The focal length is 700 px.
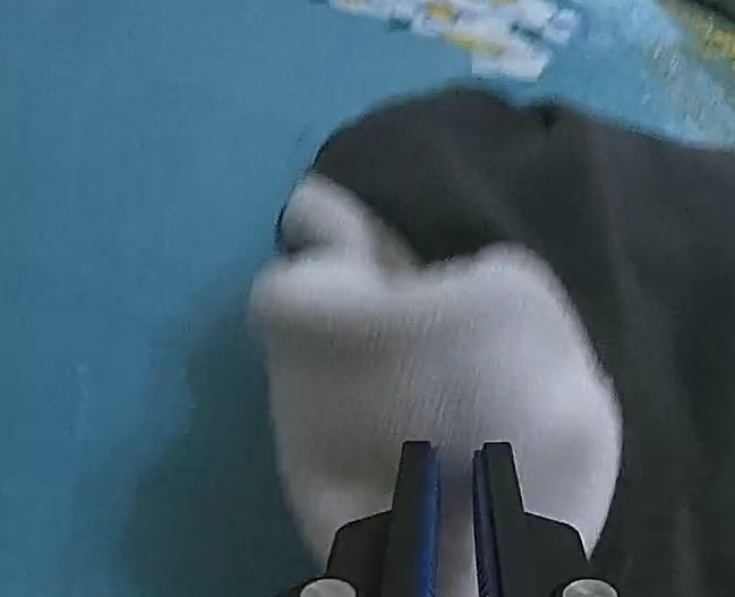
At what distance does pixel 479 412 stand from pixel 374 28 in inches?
12.86

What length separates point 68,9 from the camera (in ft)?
1.043

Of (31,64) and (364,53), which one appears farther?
(364,53)

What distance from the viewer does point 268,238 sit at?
27.2 centimetres

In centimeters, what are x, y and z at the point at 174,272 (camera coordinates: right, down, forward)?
(-7.0, -0.9, 24.7)

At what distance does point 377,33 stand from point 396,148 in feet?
0.761

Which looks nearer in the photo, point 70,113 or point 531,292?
point 531,292

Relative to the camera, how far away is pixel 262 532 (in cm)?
20.0

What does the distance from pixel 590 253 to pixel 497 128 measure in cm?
5.6

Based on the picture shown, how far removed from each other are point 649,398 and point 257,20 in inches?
11.60

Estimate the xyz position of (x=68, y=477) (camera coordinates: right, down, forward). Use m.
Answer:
(-0.090, 0.053, 0.190)

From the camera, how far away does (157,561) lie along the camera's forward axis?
0.184 m

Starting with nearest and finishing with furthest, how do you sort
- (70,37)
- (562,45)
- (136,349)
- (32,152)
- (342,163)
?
(342,163) → (136,349) → (32,152) → (70,37) → (562,45)

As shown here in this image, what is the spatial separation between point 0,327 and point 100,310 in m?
0.036

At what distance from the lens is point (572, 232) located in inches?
7.94

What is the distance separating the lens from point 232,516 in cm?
20.0

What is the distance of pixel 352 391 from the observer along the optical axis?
5.46 inches

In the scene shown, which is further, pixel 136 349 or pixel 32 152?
pixel 32 152

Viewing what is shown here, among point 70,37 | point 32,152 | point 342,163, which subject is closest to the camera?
point 342,163

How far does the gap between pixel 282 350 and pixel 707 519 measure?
0.133 metres

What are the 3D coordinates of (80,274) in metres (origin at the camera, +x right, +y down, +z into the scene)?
(-0.102, -0.008, 0.232)

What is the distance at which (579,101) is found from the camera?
1.399ft

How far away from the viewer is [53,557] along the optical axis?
6.83 inches
